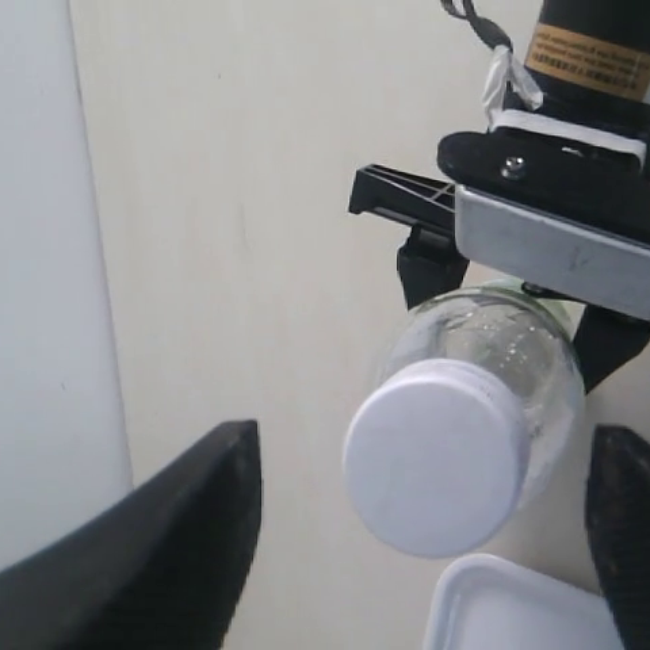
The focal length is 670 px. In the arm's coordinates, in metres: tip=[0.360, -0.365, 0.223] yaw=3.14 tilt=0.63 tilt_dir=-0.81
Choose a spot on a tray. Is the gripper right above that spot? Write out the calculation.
Tray: at (522, 611)
Where the gripper would land: (473, 457)
Error right in the image ≈ -0.068 m, after correcting for the viewing angle (in raw pixels, the point is right of the landing spot)
Error up in the image ≈ -0.116 m
Image right, in the arm's axes = (cos(yaw), sin(yaw)) = (cos(3.14), sin(3.14)) = (-1.000, 0.002)
Image up, in the arm's axes = (-sin(yaw), cos(yaw)) = (-0.002, -1.000)
Move = error right * image right + error up * image up = -0.068 * (-1.000, 0.002) + (-0.116) * (-0.002, -1.000) = (0.068, 0.116) m
New position = tip + move = (0.360, -0.365) + (0.068, 0.116) = (0.428, -0.249) m
Length of the move = sqrt(0.068^2 + 0.116^2) = 0.134 m
Lined up (within 0.02 m)? 0.134 >= 0.02, so no
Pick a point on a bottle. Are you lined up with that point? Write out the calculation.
Bottle: at (515, 345)
Where the gripper would land: (473, 457)
Error right in the image ≈ -0.008 m, after correcting for the viewing angle (in raw pixels, the point is right of the landing spot)
Error up in the image ≈ 0.024 m
Image right, in the arm's axes = (cos(yaw), sin(yaw)) = (cos(3.14), sin(3.14)) = (-1.000, 0.002)
Image up, in the arm's axes = (-sin(yaw), cos(yaw)) = (-0.002, -1.000)
Move = error right * image right + error up * image up = -0.008 * (-1.000, 0.002) + 0.024 * (-0.002, -1.000) = (0.008, -0.024) m
New position = tip + move = (0.360, -0.365) + (0.008, -0.024) = (0.368, -0.389) m
Length of the move = sqrt(0.008^2 + (-0.024)^2) = 0.025 m
Lined up (within 0.02 m)? 0.025 >= 0.02, so no
